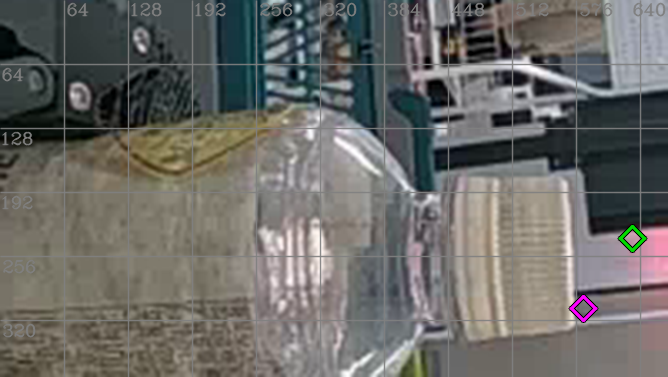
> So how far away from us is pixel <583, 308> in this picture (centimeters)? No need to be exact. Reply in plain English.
The depth is 217 centimeters.
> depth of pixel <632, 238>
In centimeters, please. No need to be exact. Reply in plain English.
Approximately 216 centimeters.
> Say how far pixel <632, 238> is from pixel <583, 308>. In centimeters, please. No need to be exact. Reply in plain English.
About 27 centimeters.
